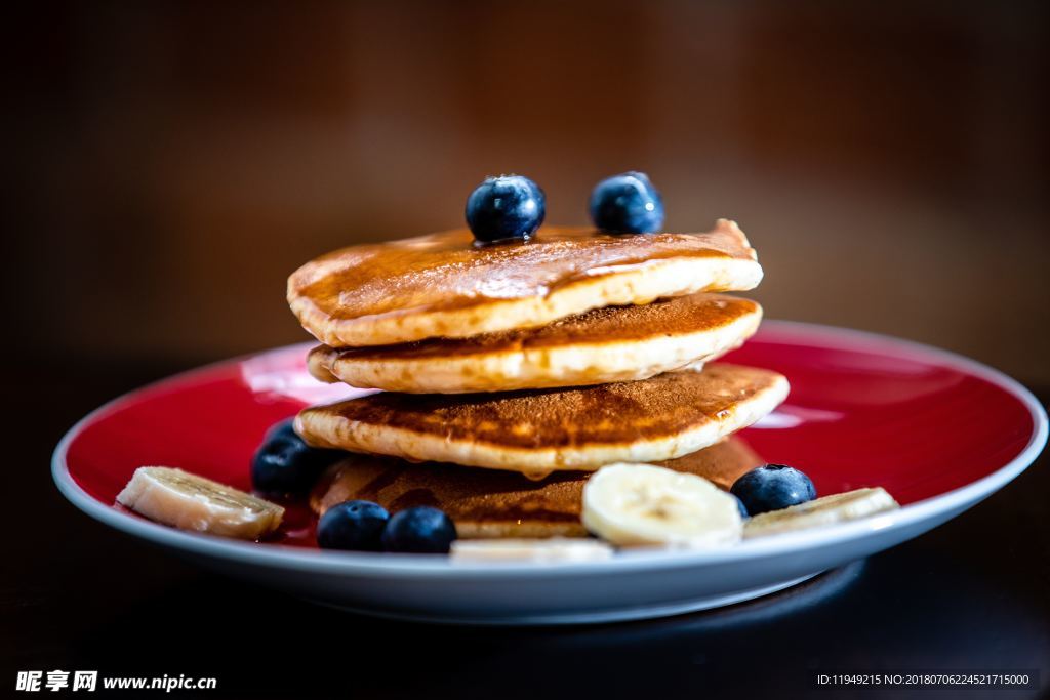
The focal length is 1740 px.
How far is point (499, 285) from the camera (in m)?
0.343
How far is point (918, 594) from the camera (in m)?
0.333
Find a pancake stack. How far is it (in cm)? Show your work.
Position in the image: (527, 370)
Endpoints: (300, 412), (779, 375)
Apparent size = √((779 − 300)² + (412 − 375)²) = 480 px
Real size ≈ 9.7 cm
Depth = focal length × real size / apparent size = 1740 × 9.7 / 480 = 35.2 cm
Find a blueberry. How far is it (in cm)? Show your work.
Position in the image: (288, 463)
Endpoints: (252, 469), (344, 453)
Apparent size = √((344 − 252)² + (469 − 453)²) = 93 px
Real size ≈ 2.1 cm
Depth = focal length × real size / apparent size = 1740 × 2.1 / 93 = 39.3 cm
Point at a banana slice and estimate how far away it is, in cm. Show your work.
Position in the image: (199, 503)
Endpoints: (125, 486), (278, 524)
Apparent size = √((278 − 125)² + (524 − 486)²) = 158 px
Real size ≈ 3.2 cm
Depth = focal length × real size / apparent size = 1740 × 3.2 / 158 = 35.2 cm
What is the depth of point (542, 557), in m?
0.292
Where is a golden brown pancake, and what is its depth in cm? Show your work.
Position in the image: (552, 423)
Endpoints: (304, 436), (786, 394)
Apparent size = √((786 − 304)² + (436 − 394)²) = 484 px
Real size ≈ 9.7 cm
Depth = focal length × real size / apparent size = 1740 × 9.7 / 484 = 34.9 cm
